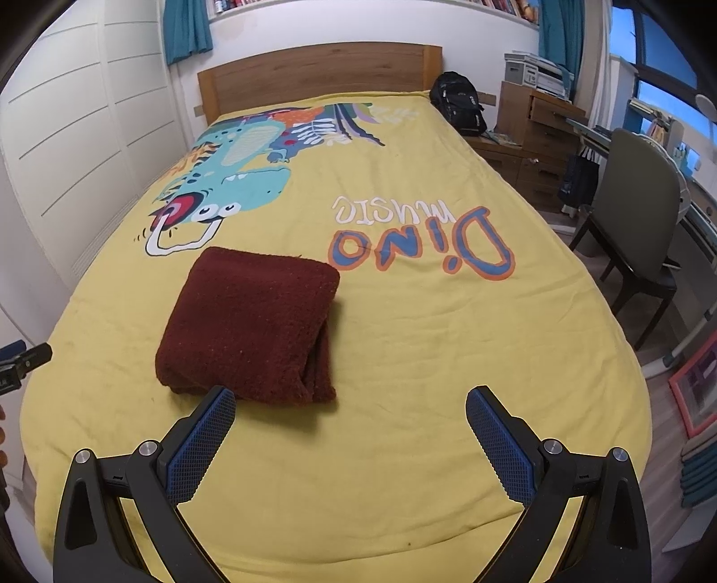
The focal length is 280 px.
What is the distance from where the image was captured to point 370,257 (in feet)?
1.577

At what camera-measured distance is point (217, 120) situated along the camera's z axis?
129.2cm

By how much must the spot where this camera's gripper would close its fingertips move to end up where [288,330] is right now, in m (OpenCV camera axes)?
(-0.074, -0.010, 0.178)

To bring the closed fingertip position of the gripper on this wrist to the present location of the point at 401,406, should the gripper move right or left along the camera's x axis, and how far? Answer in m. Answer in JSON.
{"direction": "right", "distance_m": 0.057}

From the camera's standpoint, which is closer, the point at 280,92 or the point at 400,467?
the point at 400,467

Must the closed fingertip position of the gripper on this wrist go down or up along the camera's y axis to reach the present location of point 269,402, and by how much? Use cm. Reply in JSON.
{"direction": "down", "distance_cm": 6.9}

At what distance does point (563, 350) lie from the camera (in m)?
0.338

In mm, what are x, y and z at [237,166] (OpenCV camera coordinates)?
(-431, -523, 873)

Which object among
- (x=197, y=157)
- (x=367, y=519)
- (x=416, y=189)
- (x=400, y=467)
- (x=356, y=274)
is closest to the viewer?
(x=367, y=519)

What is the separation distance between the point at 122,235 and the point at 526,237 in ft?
3.869

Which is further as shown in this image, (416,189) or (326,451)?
(416,189)

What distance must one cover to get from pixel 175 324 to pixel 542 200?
2.117m

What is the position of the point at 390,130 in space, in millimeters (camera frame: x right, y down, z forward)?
(166, -779, 1035)

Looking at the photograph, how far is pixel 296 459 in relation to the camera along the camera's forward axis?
278 mm

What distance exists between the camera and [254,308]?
0.331 metres

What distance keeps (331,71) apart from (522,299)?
5.622ft

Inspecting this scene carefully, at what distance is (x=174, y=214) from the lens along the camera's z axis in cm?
67.2

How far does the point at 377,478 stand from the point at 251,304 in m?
0.256

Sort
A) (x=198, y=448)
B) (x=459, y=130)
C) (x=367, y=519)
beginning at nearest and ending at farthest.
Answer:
(x=198, y=448) → (x=367, y=519) → (x=459, y=130)

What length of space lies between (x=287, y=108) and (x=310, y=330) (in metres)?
1.510

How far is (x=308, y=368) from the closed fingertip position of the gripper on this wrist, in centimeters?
20.9

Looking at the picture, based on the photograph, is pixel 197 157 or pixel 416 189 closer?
pixel 416 189

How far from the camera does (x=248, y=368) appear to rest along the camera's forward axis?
0.960 ft

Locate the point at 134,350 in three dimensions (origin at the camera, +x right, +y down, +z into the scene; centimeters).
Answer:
(-39.2, 7.7, 37.7)

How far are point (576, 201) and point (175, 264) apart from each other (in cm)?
197.8

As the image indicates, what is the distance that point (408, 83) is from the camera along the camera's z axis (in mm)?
1281

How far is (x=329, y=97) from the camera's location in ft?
4.129
